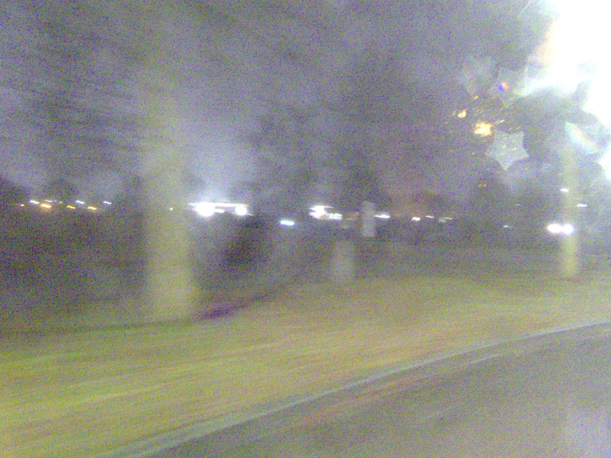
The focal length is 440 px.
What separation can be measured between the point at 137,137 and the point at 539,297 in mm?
10223

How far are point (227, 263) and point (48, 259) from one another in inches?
178

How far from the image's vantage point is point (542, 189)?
205 ft

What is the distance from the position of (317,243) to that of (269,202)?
2170cm

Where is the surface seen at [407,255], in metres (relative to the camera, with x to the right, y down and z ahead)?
(3.73, 0.93, 16.46)

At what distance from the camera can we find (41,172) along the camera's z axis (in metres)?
12.9

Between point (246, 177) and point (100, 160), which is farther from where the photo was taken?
point (246, 177)

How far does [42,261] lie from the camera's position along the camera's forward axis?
10.0m

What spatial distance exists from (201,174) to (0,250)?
367 inches

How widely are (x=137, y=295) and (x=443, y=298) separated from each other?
220 inches

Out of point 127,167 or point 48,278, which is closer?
point 48,278

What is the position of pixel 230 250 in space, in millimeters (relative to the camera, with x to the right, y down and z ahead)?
(-2588, 708, 15000)

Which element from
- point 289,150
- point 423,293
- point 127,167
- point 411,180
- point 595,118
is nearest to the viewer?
point 423,293

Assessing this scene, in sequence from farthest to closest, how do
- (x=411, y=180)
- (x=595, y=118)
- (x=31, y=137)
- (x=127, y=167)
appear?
(x=411, y=180) → (x=127, y=167) → (x=595, y=118) → (x=31, y=137)

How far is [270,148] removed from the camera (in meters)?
37.9

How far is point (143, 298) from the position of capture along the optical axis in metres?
7.01

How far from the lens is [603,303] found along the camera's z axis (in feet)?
27.6

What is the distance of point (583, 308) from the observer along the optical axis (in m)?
7.90

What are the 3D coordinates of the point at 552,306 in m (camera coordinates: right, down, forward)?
(4.31, 1.30, 7.95)

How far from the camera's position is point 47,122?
12328 mm

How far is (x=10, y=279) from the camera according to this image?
8010mm

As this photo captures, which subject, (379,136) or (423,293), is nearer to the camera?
(423,293)

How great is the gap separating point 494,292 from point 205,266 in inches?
267
